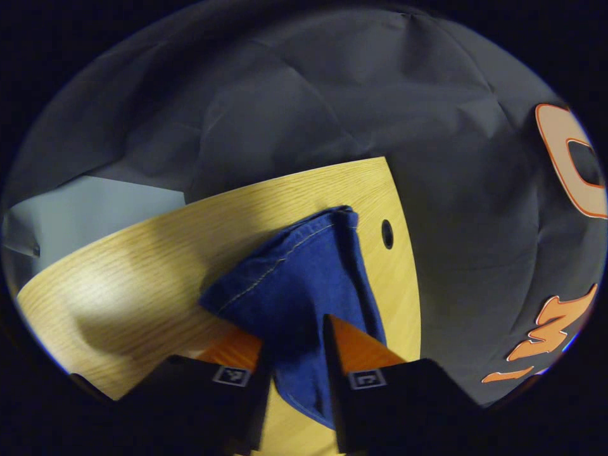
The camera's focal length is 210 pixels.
[INFO] point-to-point distance pixel (x=177, y=270)–pixel (x=376, y=158) (inches): 15.4
[INFO] 3D distance between pixel (x=290, y=213) and pixel (x=185, y=299) (inches): 4.4
[INFO] greater camera distance (pixel (x=290, y=213), pixel (x=185, y=299)): pixel (x=290, y=213)
[INFO] range pixel (x=168, y=159) to pixel (x=436, y=132) (inches): 29.0
[INFO] pixel (x=168, y=159)/pixel (x=376, y=158) closer to camera: pixel (x=376, y=158)
[INFO] pixel (x=177, y=270) observed depth (inches): 3.7
[INFO] more remote of pixel (x=343, y=348) and pixel (x=436, y=132): pixel (x=436, y=132)
